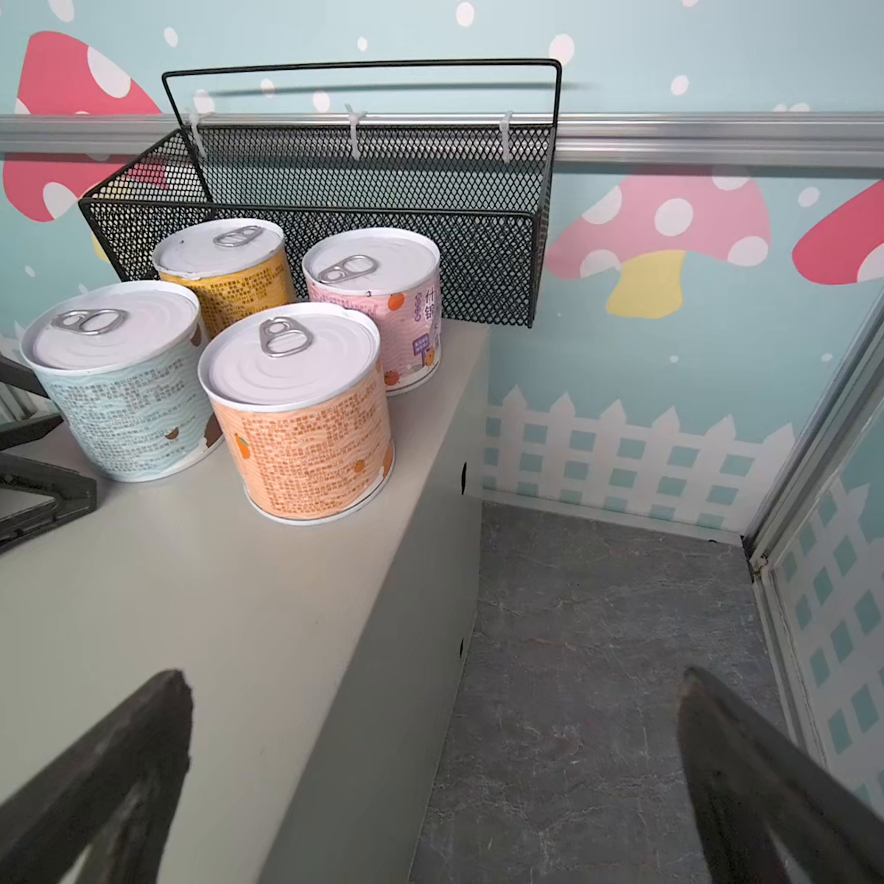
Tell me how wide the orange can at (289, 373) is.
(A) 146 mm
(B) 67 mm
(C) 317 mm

(B) 67 mm

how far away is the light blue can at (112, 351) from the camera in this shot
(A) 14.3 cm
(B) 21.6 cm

(B) 21.6 cm

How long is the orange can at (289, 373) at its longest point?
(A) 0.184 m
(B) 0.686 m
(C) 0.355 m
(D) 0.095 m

(D) 0.095 m

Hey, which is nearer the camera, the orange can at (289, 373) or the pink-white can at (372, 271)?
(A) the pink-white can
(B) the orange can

(B) the orange can

